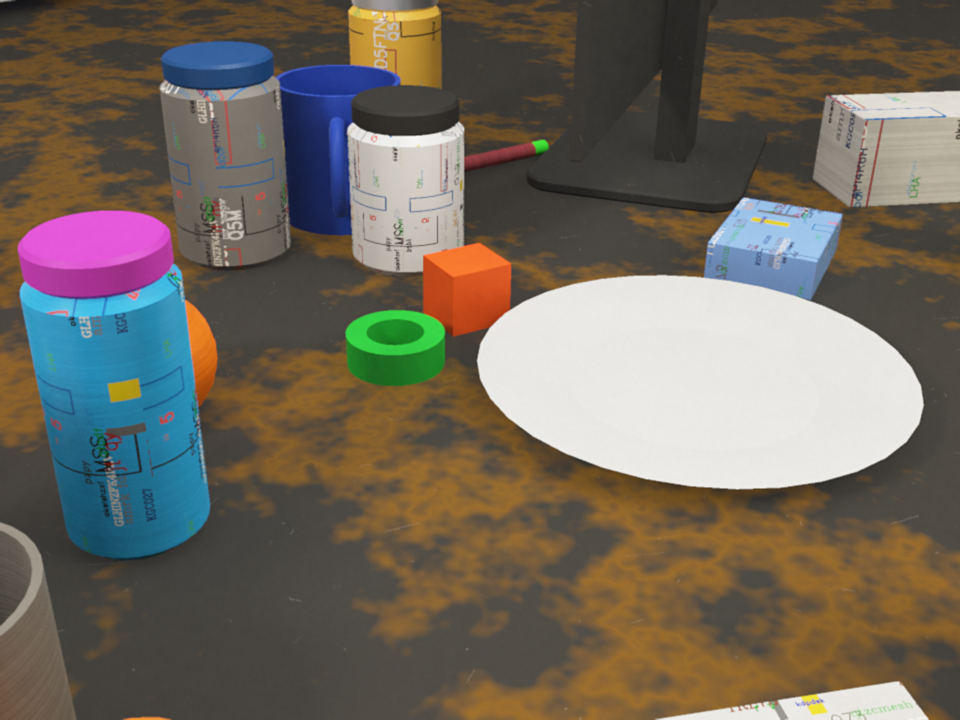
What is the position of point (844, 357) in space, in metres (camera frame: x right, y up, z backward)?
(0.201, 0.001, -0.615)

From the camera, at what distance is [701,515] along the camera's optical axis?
503 mm

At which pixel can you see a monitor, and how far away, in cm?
(629, 148), 94.5 cm

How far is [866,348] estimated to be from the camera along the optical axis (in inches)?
24.37

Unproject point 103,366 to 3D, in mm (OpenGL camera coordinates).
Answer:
(-141, -2, -419)

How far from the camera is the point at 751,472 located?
510mm

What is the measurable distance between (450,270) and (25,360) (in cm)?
24.3

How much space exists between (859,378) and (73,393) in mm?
395

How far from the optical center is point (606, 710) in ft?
1.309

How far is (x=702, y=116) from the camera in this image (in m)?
1.069

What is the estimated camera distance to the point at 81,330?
16.20 inches

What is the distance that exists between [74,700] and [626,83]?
54.5 centimetres

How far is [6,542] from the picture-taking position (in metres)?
0.347

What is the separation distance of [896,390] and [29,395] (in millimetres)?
453

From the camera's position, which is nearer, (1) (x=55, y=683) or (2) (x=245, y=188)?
(1) (x=55, y=683)

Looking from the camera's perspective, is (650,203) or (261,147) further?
(650,203)

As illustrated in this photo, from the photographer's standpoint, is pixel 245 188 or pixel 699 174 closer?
pixel 245 188

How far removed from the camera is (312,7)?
1.505 meters
